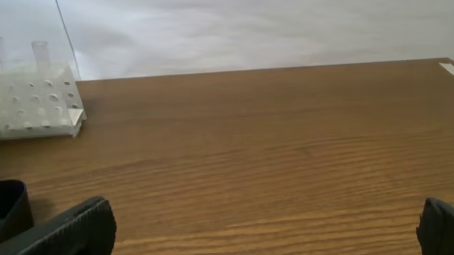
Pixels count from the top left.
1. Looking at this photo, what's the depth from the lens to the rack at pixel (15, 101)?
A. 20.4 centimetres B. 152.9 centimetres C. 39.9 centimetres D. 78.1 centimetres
C. 39.9 centimetres
